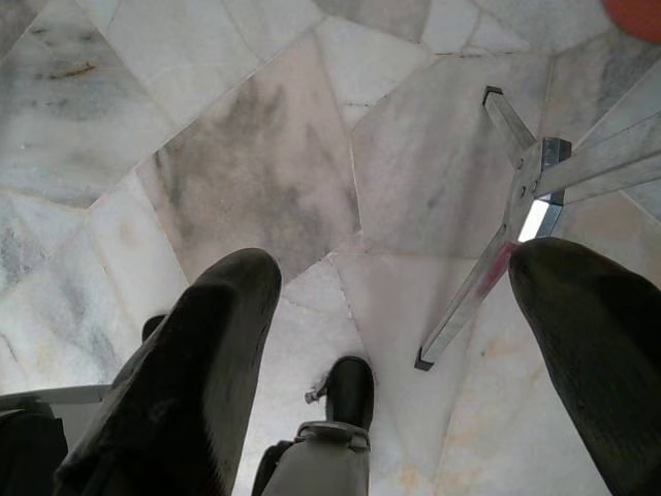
Q: At what distance from the camera does the spot at pixel (x=65, y=228) appear (inches)? Digits only.
A: 28.0
Q: Estimate the camera's range to the spot at pixel (x=21, y=281). (Unit: inches) Digits only.
A: 28.2
Q: How far away does the spot at pixel (x=183, y=280) sit from the point where this was shot (inches)? Digits only.
A: 26.9
